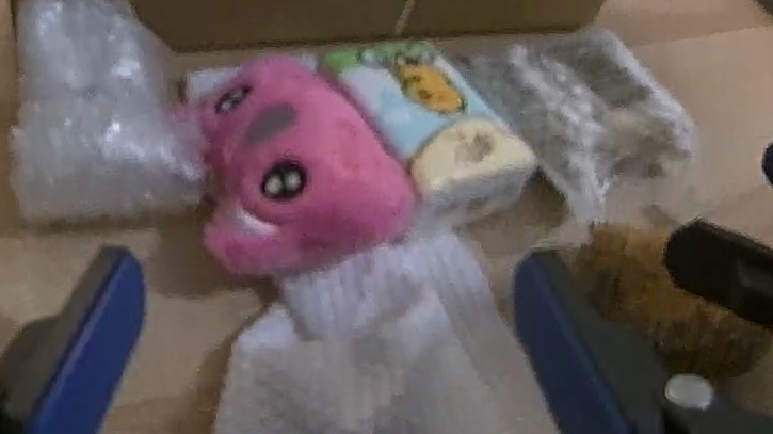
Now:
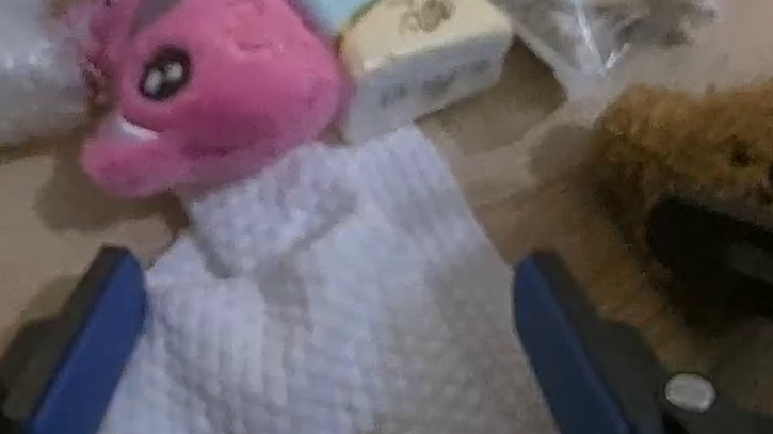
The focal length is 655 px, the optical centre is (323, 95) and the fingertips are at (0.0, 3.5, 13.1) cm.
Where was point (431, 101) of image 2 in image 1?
[469, 214]
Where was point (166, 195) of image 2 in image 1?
[268, 274]
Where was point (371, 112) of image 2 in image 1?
[427, 220]
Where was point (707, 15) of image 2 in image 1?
[683, 154]
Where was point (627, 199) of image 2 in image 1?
[609, 304]
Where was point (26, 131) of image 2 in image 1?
[145, 210]
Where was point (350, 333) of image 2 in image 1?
[414, 388]
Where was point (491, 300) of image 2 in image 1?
[513, 369]
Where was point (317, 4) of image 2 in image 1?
[392, 132]
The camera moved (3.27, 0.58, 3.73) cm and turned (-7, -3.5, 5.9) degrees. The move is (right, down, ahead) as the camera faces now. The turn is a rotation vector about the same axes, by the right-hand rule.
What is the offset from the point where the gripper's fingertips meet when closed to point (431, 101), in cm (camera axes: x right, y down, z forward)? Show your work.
Match in image 1: (469, 214)
Lens distortion: small
With the camera's turn undone = (469, 214) rotated by (7, 3.5, -5.9) degrees = (517, 116)
Parallax in x = 517 - 431 = 86 px
Pixels from centre = 517 - 323 = 194 px
Depth = (focal length * move right - pixels from centre * move ahead) / parallax = (655 * 3.27 - 194 * 3.73) / 86 = (2141.85 - 723.62) / 86 = 1418.23 / 86 = 16.5 cm
Right of the camera = (x - centre x) * depth / focal length = (431 - 323) * 16.5 / 655 = 2.7 cm
Down from the camera = (y - centre y) * depth / focal length = (101 - 95) * 16.5 / 655 = 0.2 cm
From the fingertips = (right, down, depth) - fingertips = (2.7, 0.2, 16.5) - (0.0, 3.5, 13.1) = (2.7, -3.3, 3.4) cm
Is that point where the fingertips would close? no
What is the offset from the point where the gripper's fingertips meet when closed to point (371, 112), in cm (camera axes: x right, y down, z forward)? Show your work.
Match in image 1: (427, 220)
Lens distortion: small
With the camera's turn undone = (427, 220) rotated by (7, 3.5, -5.9) degrees = (475, 126)
Parallax in x = 475 - 371 = 104 px
Pixels from centre = 475 - 323 = 152 px
Depth = (focal length * move right - pixels from centre * move ahead) / parallax = (655 * 3.27 - 152 * 3.73) / 104 = (2141.85 - 566.96) / 104 = 1574.89 / 104 = 15.1 cm
Right of the camera = (x - centre x) * depth / focal length = (371 - 323) * 15.1 / 655 = 1.1 cm
Down from the camera = (y - centre y) * depth / focal length = (112 - 95) * 15.1 / 655 = 0.4 cm
From the fingertips = (right, down, depth) - fingertips = (1.1, 0.4, 15.1) - (0.0, 3.5, 13.1) = (1.1, -3.1, 2.0) cm
Is that point where the fingertips would close? no
